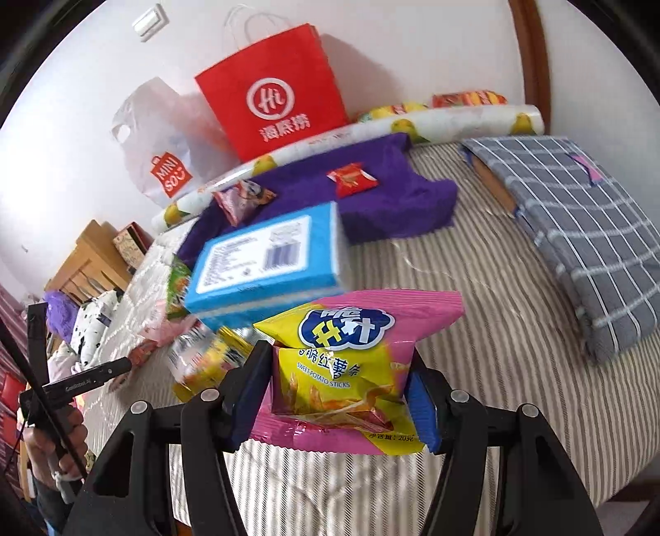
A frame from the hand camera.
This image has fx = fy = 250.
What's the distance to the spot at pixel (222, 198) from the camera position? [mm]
353 mm.
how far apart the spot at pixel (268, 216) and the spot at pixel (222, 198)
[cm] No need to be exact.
8 cm.
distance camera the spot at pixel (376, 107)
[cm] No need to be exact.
42 cm.
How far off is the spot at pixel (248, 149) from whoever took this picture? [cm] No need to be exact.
44 cm.
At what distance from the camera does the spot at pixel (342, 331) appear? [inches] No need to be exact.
4 in.
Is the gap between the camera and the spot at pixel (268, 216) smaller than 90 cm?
Yes.
